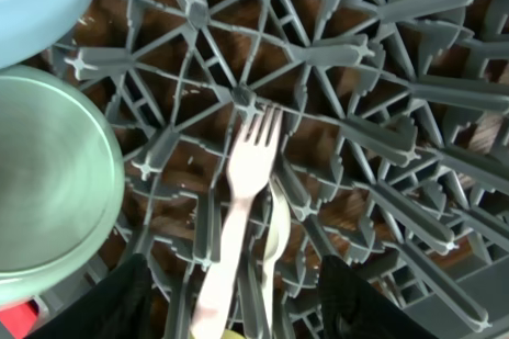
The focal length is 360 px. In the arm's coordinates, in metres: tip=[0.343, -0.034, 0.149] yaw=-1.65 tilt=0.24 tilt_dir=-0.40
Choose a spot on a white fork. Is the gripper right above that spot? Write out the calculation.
White fork: pixel (251, 161)
Spot straight below the gripper: (219, 149)
Offset right in the image: about 0.018 m
Offset up in the image: about -0.004 m
Image right, in the arm's axes = (cos(yaw), sin(yaw)) = (cos(-1.65), sin(-1.65)) = (-0.079, -0.997)
Image up, in the arm's axes = (-sin(yaw), cos(yaw)) = (0.997, -0.079)
Move = offset right * image right + offset up * image up = 0.018 * (-0.079, -0.997) + (-0.004) * (0.997, -0.079) = (-0.005, -0.018) m
New position = tip + move = (0.343, -0.034) + (-0.005, -0.018) = (0.338, -0.052) m
Length of the move = sqrt((-0.005)^2 + (-0.018)^2) = 0.019 m
Lined up (within 0.02 m)? 0.019 < 0.02, so yes
